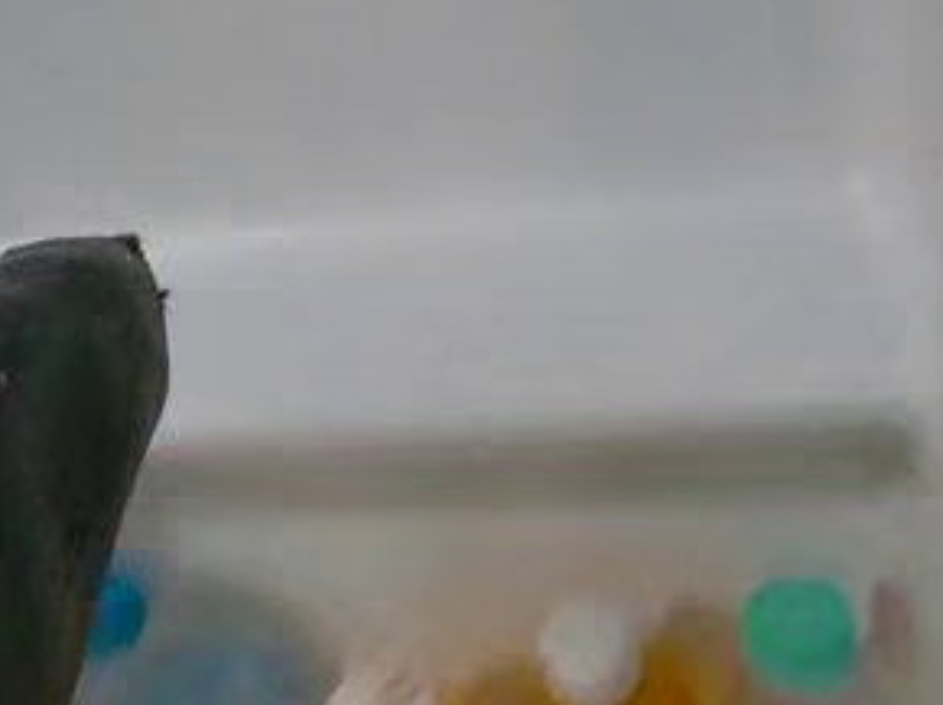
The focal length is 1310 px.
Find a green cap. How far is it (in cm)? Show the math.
Location: (798, 625)
Endpoints: (743, 635), (856, 635)
Span in the image = 856 - 743 = 113 px
Real span ~ 3.1 cm
Distance from the camera = focal length * real span / span in the image = 1310 * 3.1 / 113 = 35.9 cm
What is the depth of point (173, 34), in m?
0.336
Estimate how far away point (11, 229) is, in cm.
38.5
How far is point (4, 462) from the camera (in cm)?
7.1
